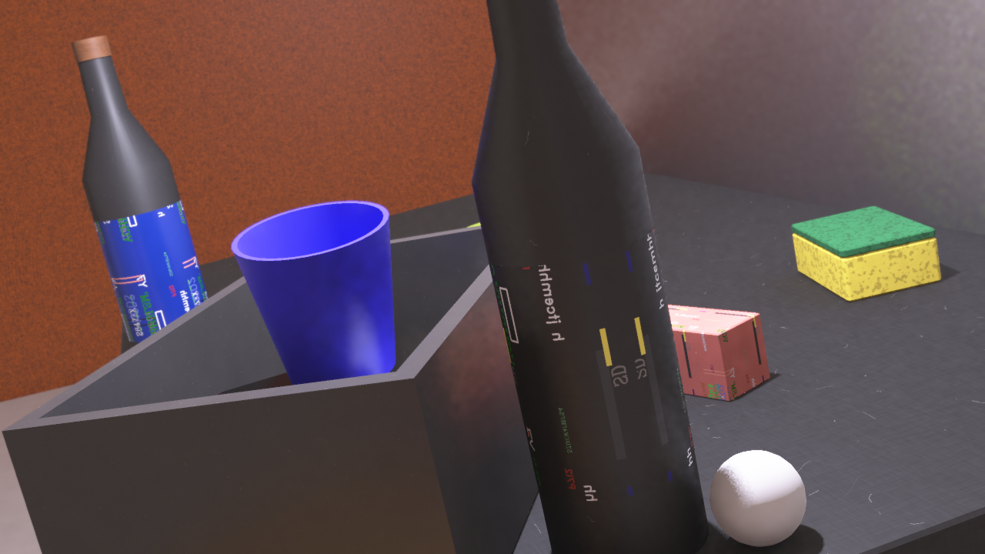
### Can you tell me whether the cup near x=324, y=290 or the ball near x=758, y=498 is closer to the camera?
The ball

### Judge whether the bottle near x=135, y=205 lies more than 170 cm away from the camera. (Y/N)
N

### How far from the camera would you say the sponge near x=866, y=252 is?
About 83.3 cm

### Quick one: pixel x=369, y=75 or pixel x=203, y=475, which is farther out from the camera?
Pixel x=369, y=75

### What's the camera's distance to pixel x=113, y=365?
About 60.5 cm

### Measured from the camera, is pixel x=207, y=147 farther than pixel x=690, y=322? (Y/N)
Y

